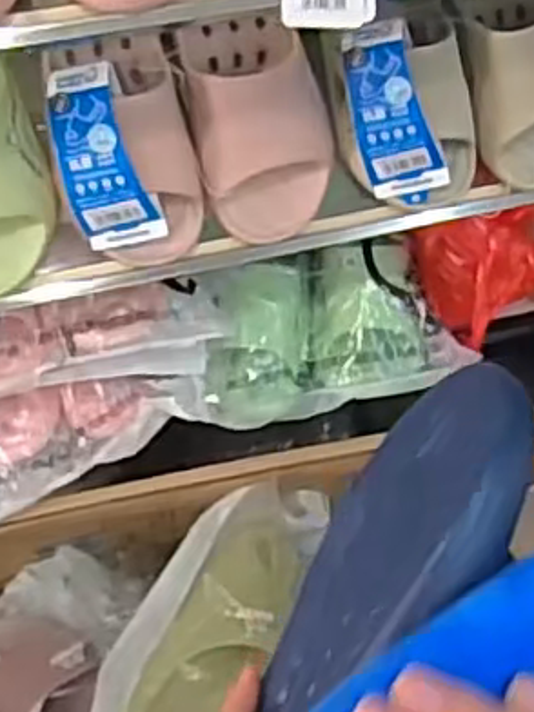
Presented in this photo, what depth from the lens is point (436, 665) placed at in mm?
314

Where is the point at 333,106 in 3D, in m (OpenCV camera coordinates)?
(0.051, -0.191, 0.795)

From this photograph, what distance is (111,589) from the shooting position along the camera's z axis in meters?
1.090

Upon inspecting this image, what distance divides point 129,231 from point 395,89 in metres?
0.217

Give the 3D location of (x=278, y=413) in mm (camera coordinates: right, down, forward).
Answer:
(12, 51, 974)

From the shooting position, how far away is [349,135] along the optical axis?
796mm

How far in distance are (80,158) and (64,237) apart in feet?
0.316

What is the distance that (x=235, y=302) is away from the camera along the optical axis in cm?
97.6

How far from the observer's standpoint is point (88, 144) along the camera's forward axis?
28.79 inches

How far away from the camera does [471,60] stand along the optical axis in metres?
0.779

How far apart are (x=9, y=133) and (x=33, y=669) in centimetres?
56.6

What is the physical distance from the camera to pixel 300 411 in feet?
3.238

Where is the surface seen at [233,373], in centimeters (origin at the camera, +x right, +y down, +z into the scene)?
(-3.0, 1.4, 97.1)

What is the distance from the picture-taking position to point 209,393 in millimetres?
958

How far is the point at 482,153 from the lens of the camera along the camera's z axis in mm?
814
